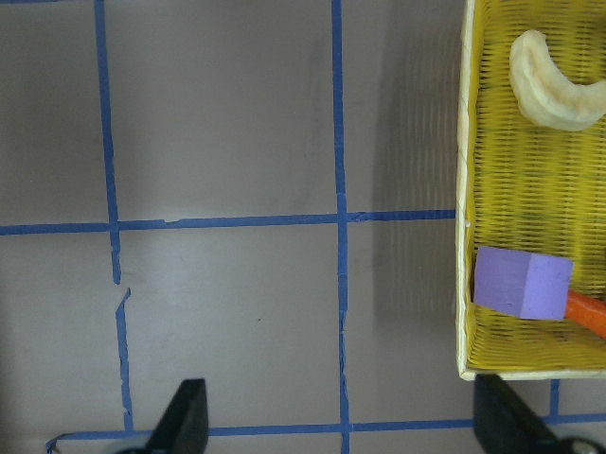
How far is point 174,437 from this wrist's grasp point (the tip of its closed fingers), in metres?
0.066

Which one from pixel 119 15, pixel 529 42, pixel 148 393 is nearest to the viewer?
pixel 529 42

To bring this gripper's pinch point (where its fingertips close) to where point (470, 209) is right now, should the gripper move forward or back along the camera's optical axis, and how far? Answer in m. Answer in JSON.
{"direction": "forward", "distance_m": 0.263}

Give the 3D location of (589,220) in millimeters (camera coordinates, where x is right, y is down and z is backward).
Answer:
(302, -7, -466)

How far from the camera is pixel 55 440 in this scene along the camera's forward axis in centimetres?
50.0

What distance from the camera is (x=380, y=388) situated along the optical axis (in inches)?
19.36

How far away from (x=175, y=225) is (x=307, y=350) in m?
0.198

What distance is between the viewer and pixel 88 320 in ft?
1.583

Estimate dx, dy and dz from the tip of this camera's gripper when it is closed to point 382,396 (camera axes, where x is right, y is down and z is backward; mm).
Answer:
(74, 133, -333)

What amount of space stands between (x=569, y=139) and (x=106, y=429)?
1.956 ft

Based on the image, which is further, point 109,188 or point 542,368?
point 109,188

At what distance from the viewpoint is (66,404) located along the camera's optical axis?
0.495m

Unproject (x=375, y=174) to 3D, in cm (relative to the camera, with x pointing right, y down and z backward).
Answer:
(7.4, -5.6, -46.6)

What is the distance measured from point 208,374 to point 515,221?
37.1cm

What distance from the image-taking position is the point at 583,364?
0.423 metres

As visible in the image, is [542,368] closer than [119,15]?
Yes

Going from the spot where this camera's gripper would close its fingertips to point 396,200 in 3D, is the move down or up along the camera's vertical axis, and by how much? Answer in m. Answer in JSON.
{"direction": "up", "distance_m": 0.086}

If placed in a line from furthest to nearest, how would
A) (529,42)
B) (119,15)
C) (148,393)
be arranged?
(148,393) → (119,15) → (529,42)

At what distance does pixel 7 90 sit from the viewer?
452 mm

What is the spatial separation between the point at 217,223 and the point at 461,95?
0.271 meters

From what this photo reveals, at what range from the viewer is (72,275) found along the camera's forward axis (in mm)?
476

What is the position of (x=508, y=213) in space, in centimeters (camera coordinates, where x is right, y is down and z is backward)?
(21.5, -1.4, -46.3)

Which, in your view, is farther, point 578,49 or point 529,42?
point 578,49

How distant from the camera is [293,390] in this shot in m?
0.492

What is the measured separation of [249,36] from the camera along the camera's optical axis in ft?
1.472

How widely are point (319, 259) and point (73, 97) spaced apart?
306mm

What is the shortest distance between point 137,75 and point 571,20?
0.445 m
